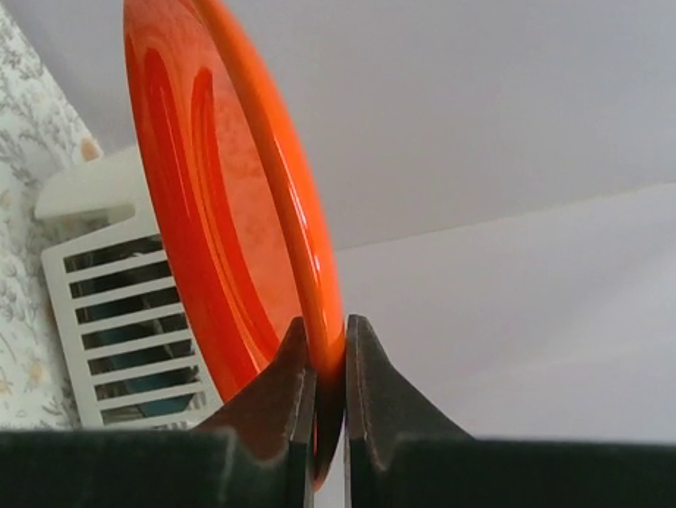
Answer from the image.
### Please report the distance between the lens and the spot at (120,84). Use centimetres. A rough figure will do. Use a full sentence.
From the lens, the spot at (120,84) is about 63 cm away.

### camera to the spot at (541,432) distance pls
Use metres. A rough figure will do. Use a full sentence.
The camera sees the spot at (541,432) at a depth of 0.65 m.

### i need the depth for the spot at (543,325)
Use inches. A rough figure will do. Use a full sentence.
The distance between the lens and the spot at (543,325) is 29 in.

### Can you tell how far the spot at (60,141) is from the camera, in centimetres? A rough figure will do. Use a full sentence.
The spot at (60,141) has a depth from the camera of 58 cm.

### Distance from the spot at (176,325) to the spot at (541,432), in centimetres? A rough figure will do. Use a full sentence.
The vector from the spot at (541,432) to the spot at (176,325) has a length of 43 cm.

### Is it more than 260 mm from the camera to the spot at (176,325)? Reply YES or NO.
YES

